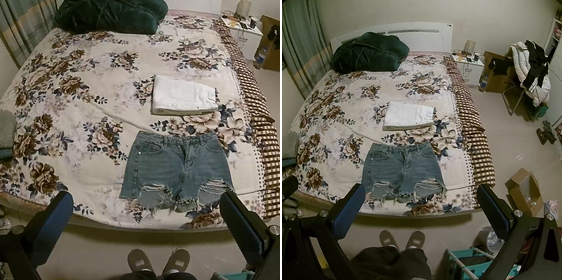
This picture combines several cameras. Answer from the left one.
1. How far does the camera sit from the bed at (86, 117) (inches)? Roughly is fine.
34in
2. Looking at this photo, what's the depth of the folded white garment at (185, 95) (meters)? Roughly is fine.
0.87m
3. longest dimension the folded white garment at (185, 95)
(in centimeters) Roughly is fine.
33cm
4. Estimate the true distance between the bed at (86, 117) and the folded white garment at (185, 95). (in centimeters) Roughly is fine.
51cm
